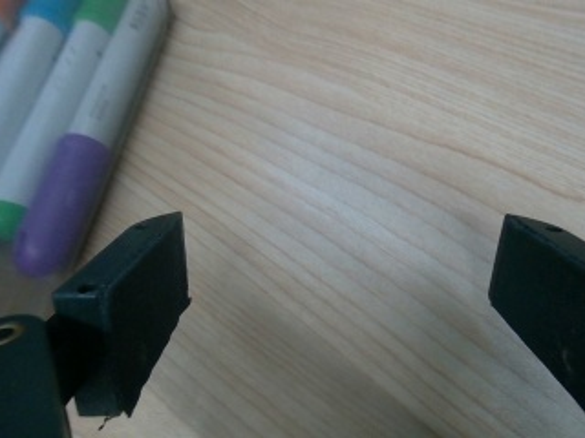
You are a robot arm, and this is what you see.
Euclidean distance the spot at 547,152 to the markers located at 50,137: 16.9 centimeters
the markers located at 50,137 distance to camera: 13.9 centimeters
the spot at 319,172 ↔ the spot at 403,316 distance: 5.5 centimeters
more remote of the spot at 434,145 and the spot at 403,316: The spot at 434,145
